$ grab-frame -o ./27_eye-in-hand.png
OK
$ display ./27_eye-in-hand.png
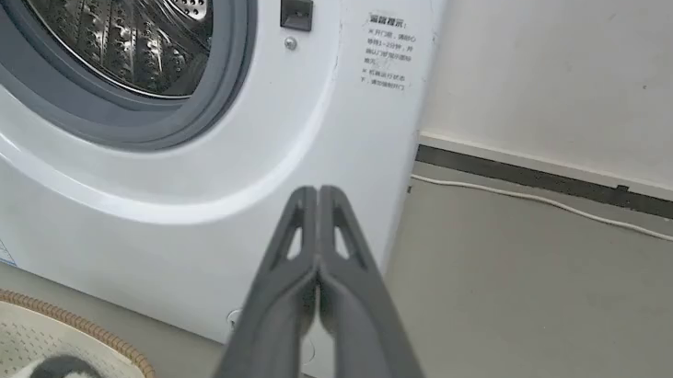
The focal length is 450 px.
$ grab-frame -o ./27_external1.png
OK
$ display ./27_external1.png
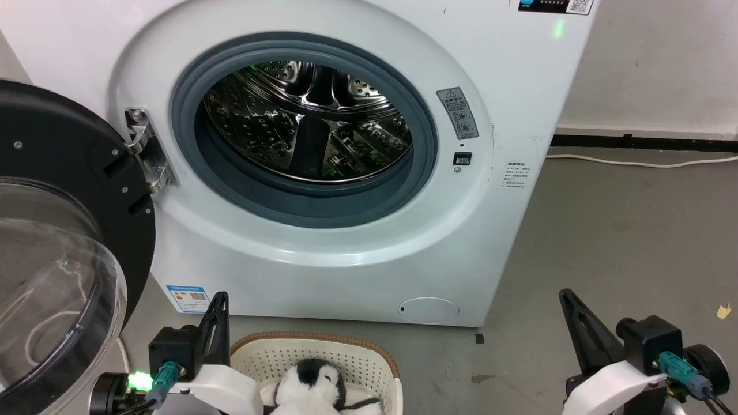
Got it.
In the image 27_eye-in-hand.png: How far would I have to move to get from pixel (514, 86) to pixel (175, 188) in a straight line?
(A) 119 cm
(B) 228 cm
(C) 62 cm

C

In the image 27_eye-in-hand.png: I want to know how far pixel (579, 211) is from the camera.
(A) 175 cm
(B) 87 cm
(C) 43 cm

B

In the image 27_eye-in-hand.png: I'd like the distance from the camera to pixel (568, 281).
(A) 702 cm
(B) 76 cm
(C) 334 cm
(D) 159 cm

B

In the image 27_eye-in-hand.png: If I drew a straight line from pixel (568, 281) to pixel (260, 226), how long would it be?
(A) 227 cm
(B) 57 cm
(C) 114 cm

B

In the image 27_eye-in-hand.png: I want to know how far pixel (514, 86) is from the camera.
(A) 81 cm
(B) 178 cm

A

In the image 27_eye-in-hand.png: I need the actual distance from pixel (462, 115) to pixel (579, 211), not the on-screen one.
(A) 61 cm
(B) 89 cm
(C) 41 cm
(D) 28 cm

D

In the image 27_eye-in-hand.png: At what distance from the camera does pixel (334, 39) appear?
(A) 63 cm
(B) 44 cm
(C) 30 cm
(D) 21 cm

C

